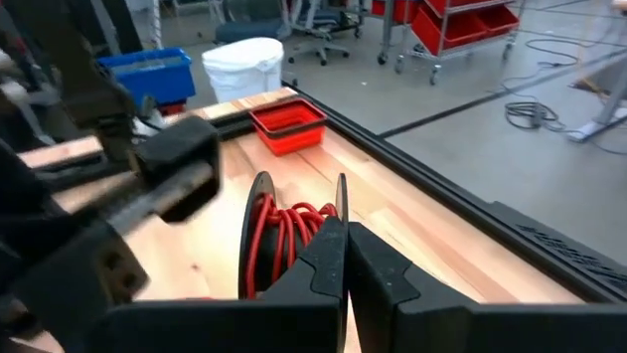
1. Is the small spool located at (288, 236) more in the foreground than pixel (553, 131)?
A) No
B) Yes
B) Yes
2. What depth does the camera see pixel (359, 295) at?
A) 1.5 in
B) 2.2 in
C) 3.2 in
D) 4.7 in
C) 3.2 in
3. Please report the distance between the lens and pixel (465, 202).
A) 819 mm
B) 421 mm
B) 421 mm
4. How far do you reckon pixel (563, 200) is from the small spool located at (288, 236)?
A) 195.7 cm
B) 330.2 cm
A) 195.7 cm
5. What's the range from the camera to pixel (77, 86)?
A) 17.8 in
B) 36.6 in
A) 17.8 in
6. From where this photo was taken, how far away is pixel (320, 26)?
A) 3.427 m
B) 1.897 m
A) 3.427 m
